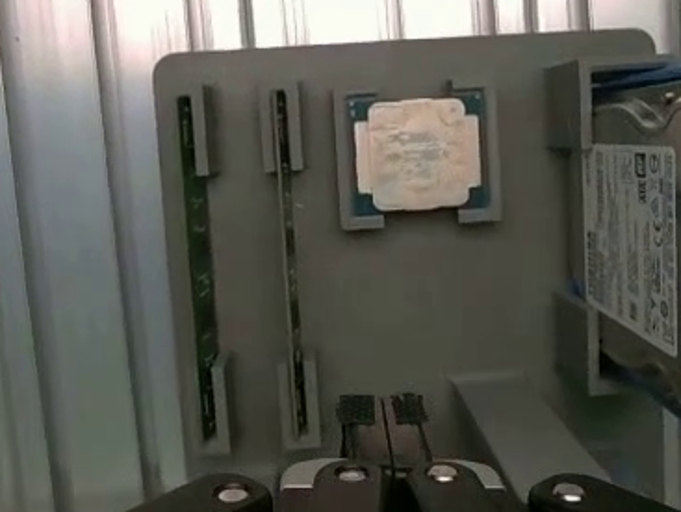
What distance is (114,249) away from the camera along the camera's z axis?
12.27 inches

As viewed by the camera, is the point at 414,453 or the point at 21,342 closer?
the point at 414,453

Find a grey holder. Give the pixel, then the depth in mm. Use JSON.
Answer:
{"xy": [492, 320], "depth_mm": 310}

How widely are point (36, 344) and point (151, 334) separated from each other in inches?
1.98

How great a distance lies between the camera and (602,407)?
1.045ft

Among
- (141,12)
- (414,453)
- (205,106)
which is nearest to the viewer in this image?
(414,453)

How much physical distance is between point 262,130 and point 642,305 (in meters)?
0.15

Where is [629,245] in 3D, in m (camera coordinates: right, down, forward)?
(0.096, -0.004, 0.241)

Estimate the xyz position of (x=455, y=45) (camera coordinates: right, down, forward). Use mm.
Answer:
(47, -86, 293)

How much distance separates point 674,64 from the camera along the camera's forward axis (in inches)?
10.26

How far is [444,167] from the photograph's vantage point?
0.29m

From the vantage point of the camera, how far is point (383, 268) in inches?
12.02

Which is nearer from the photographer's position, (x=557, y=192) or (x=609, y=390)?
(x=609, y=390)

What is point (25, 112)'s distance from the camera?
30.3 centimetres

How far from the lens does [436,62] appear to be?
0.29 m

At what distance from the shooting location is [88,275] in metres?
0.31

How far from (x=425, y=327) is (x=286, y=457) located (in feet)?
0.27
